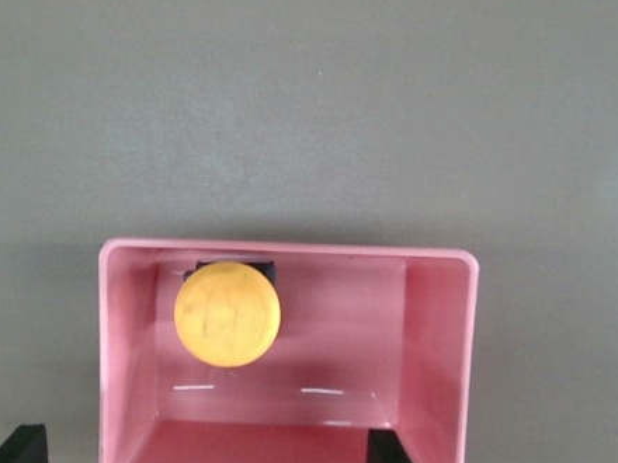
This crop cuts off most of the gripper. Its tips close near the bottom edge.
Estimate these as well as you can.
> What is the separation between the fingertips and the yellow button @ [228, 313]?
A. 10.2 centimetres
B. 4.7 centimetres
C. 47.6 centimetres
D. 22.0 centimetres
B
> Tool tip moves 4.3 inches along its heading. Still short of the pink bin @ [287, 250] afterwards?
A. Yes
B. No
B
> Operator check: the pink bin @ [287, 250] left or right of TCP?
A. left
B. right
B
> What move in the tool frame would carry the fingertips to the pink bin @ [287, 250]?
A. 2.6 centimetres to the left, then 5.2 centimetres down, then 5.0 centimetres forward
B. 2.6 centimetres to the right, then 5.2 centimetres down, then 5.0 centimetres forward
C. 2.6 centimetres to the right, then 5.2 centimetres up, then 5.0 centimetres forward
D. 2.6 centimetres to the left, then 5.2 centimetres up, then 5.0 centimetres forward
C
